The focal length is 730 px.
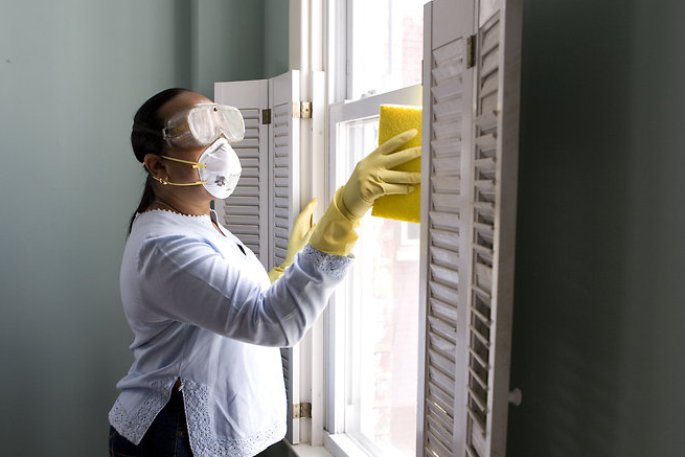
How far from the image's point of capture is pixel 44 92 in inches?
92.2

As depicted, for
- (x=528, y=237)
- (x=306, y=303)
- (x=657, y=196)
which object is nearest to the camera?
(x=657, y=196)

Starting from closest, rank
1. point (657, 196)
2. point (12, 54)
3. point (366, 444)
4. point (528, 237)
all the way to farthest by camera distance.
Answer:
point (657, 196)
point (528, 237)
point (366, 444)
point (12, 54)

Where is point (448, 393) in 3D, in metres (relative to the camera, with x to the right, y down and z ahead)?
(0.15, 0.24, 1.05)

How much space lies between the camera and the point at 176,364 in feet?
4.60

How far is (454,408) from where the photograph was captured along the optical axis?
3.26 ft

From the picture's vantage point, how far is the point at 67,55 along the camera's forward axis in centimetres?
235

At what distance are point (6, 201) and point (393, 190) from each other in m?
1.61

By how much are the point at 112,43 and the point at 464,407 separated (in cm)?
191

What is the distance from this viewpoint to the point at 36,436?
94.9 inches

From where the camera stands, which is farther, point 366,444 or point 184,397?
point 366,444

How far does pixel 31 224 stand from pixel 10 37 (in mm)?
592

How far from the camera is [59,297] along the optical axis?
2398mm

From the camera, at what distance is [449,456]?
1.04 metres

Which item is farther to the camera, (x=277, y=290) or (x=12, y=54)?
(x=12, y=54)

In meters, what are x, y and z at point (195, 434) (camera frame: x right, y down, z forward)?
(-0.28, 0.40, 1.38)

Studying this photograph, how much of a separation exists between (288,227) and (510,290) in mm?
1171

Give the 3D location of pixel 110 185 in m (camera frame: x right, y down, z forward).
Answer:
(-0.78, -0.14, 2.43)

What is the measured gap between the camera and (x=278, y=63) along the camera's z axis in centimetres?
224

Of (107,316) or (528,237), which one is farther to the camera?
(107,316)

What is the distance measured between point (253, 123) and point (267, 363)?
0.83 m

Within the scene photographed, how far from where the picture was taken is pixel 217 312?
1267 millimetres

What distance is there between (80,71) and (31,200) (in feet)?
1.47
